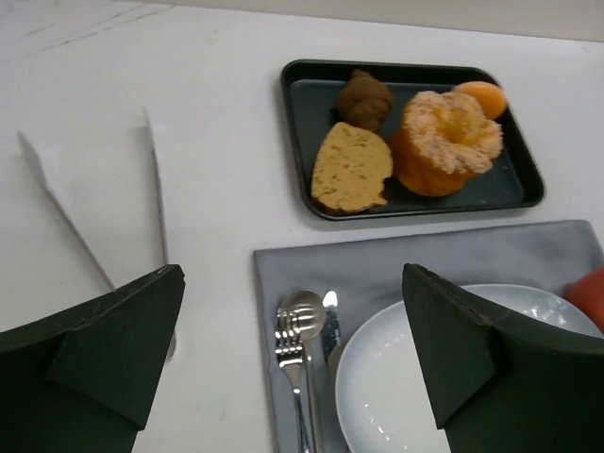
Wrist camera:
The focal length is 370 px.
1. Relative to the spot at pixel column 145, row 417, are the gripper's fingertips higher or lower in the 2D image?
Higher
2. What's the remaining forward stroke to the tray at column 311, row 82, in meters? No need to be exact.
0.41 m
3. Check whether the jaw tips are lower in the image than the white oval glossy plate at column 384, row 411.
Nope
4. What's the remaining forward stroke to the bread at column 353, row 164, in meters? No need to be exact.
0.25 m
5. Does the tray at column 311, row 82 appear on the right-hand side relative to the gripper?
Yep
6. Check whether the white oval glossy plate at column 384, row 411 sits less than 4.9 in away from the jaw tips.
Nope
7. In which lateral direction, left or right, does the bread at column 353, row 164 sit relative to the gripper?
Right
